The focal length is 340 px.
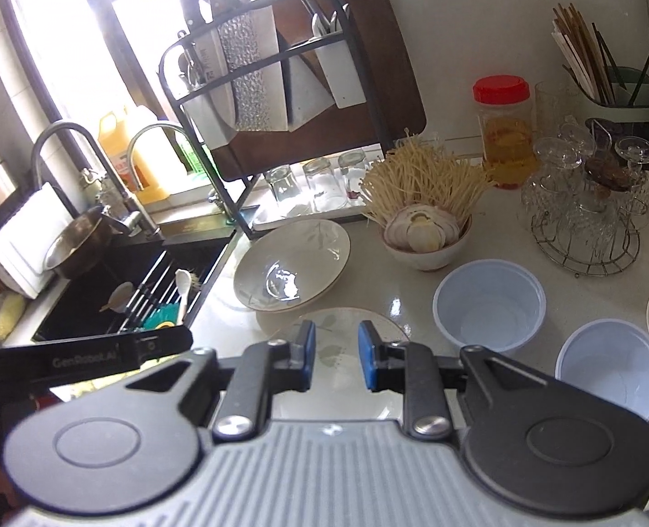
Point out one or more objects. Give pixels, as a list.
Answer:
- glass rack (588, 211)

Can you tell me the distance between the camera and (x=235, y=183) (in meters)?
0.718

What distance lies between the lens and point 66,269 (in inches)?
31.11

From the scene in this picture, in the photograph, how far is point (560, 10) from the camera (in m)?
0.280

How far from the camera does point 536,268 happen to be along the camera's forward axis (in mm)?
364

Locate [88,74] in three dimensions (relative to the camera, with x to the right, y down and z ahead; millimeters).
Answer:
(-756, -581, 741)

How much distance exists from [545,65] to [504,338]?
44.6 centimetres

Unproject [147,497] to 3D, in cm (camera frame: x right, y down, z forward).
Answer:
(-2.6, 3.5, 3.6)

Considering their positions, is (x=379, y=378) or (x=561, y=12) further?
(x=561, y=12)

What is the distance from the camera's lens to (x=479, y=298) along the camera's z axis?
36.0cm

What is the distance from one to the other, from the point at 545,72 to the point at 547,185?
0.258 metres

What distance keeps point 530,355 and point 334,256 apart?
0.307 m

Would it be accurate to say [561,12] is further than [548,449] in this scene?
Yes

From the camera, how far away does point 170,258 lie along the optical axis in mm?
770

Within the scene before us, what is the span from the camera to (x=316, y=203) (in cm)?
61.4

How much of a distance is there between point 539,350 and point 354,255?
293 mm

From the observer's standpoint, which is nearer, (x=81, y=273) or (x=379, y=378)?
(x=379, y=378)

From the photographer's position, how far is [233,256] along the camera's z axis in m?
0.610
